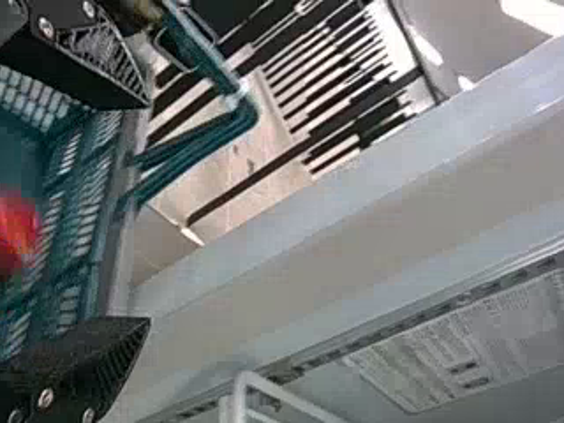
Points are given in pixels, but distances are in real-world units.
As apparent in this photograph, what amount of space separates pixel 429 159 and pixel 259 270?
105 mm

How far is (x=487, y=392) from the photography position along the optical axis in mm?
305

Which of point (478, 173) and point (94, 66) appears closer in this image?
point (94, 66)

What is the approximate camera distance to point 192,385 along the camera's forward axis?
0.835 feet

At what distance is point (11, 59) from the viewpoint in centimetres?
11.1

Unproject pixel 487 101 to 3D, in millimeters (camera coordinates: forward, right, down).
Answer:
(169, 92, -50)

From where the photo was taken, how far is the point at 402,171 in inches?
7.15

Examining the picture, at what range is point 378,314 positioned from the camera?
0.714ft

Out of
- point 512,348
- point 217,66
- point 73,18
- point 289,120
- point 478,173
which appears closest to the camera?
point 73,18

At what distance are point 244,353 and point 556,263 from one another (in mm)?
181

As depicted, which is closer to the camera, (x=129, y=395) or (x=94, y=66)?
(x=94, y=66)

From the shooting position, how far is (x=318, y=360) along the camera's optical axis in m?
0.246

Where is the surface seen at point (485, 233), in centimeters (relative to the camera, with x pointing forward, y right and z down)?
(18.1, 9.7, 1.1)

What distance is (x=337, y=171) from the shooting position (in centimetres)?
20.5

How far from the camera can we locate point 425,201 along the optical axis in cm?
18.0

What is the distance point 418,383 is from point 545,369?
0.099 m

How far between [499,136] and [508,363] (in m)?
0.195

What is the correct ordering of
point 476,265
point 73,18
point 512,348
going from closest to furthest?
point 73,18 < point 476,265 < point 512,348

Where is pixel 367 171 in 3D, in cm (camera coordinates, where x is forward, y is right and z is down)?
(19.3, 4.3, -2.0)

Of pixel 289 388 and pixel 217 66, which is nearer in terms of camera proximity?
pixel 217 66

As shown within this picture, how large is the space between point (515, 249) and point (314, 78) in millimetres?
3669

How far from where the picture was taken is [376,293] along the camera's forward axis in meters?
0.204

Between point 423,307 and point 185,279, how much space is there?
0.469ft
